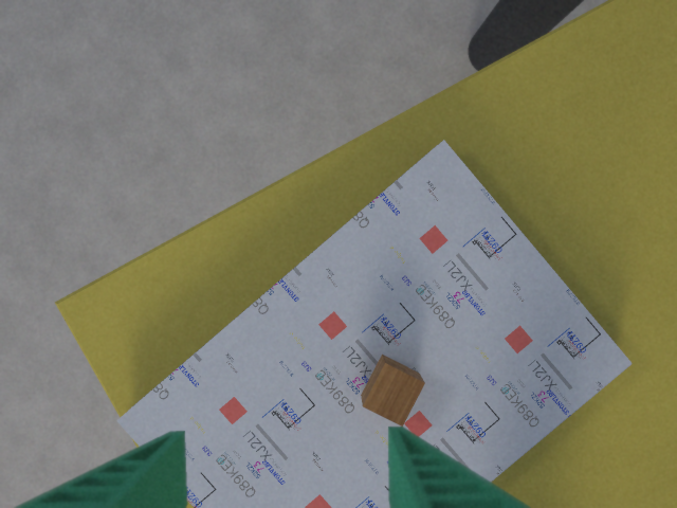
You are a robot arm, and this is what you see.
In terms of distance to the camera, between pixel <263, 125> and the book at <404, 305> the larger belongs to pixel <263, 125>.
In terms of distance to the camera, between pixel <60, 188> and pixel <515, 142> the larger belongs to pixel <60, 188>.
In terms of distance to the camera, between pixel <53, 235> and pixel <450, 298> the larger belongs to pixel <53, 235>.
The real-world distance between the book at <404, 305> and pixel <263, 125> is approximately 870mm.
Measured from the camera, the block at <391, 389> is 330mm away.
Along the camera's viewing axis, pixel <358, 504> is 356mm out.
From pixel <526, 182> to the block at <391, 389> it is 148mm.
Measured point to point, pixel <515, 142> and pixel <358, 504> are 232mm apart.
